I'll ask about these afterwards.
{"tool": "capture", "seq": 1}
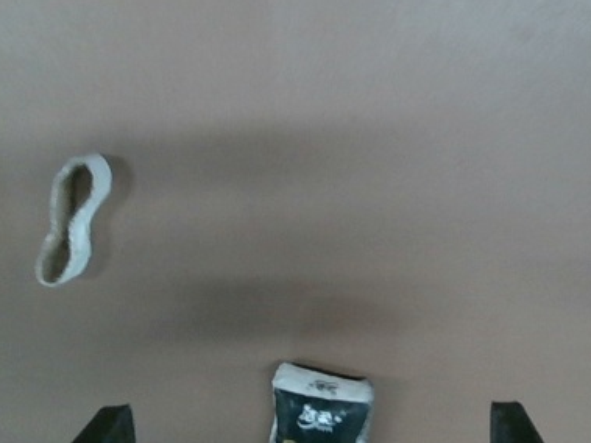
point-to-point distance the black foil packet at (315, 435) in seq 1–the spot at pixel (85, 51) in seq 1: 23.6 centimetres
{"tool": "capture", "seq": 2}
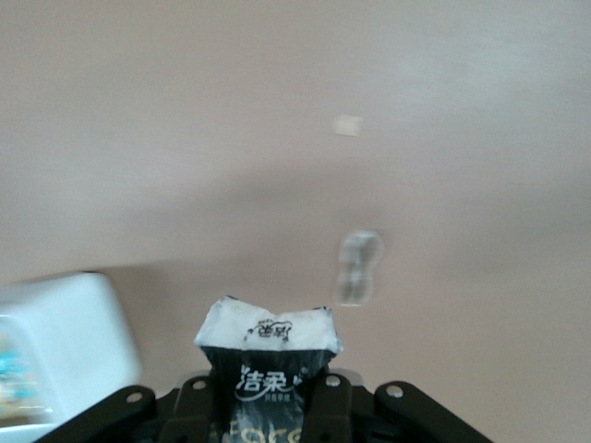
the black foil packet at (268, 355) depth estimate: 11.4 centimetres
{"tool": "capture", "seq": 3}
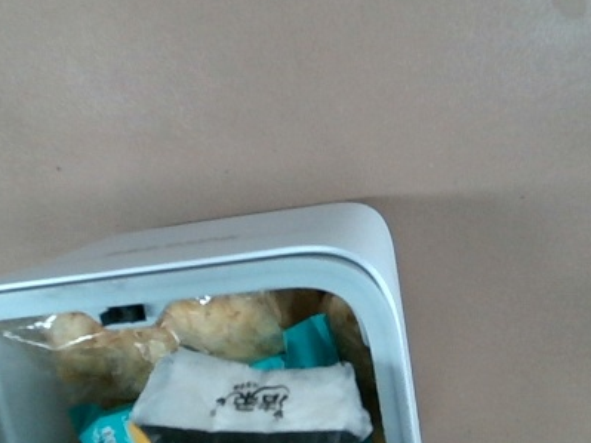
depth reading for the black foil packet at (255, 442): 11.4 centimetres
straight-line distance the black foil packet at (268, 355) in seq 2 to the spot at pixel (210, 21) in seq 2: 30.8 centimetres
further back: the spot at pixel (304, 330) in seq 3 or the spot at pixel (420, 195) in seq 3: the spot at pixel (420, 195) in seq 3
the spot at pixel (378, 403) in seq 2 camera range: 10.7 centimetres
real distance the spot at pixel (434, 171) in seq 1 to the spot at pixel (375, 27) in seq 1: 8.0 centimetres
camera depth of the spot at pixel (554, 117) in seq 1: 29.4 centimetres
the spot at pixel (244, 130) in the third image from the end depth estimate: 31.8 centimetres
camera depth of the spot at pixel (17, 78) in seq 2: 35.5 centimetres
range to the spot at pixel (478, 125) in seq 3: 24.1 centimetres
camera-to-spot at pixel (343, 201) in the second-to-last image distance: 33.8 centimetres
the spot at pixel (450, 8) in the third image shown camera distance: 23.4 centimetres
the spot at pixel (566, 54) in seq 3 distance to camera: 23.0 centimetres
